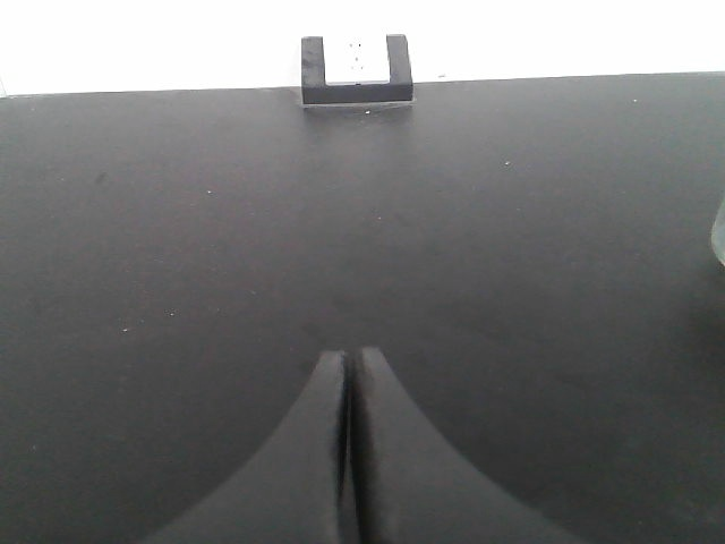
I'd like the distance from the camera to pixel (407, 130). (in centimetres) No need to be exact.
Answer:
65
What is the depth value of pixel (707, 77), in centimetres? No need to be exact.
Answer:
81
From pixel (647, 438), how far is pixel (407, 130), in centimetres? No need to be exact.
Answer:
44
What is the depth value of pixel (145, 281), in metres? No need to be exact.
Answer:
0.40
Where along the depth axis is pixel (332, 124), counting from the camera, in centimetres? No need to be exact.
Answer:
67
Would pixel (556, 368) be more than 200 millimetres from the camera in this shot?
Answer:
yep
